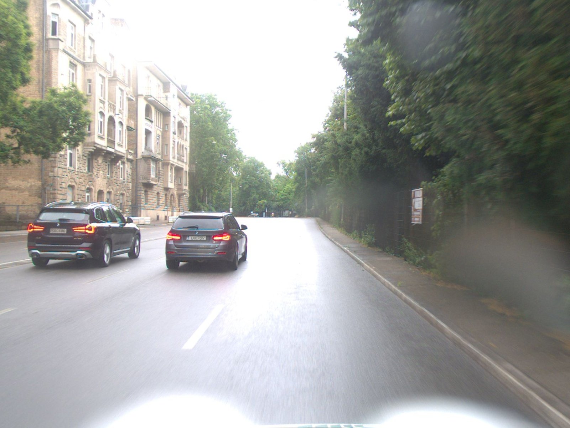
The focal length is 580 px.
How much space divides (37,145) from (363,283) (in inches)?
1109

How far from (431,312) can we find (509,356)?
2637 millimetres

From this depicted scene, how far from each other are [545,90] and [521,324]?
332 centimetres

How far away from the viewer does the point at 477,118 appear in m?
6.50

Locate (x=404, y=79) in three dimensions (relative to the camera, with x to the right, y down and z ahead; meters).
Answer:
(2.17, -2.32, 10.35)

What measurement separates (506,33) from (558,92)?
3.56 feet

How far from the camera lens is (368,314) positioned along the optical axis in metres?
8.61

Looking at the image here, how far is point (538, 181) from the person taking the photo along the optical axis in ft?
18.6

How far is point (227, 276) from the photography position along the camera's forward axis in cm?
1329

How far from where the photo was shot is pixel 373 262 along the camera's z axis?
15.8 meters

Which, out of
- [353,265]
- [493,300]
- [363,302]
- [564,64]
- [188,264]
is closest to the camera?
[564,64]

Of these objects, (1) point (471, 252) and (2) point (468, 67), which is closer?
(2) point (468, 67)

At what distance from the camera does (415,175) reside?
17.5 meters

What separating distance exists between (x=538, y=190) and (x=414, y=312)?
2997 mm

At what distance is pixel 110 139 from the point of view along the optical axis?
5661cm

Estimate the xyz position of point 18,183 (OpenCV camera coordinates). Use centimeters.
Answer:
(-2145, -231, 4752)

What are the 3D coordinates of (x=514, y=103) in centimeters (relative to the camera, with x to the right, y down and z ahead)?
(213, -97, 524)

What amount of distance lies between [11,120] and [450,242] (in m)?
30.1

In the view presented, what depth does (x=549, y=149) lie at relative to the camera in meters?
4.88

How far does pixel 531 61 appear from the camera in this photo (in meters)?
4.67

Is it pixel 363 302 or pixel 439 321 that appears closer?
pixel 439 321

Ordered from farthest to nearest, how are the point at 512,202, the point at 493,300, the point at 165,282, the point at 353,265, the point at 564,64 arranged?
the point at 353,265
the point at 165,282
the point at 493,300
the point at 512,202
the point at 564,64

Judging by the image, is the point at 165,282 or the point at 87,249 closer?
the point at 165,282
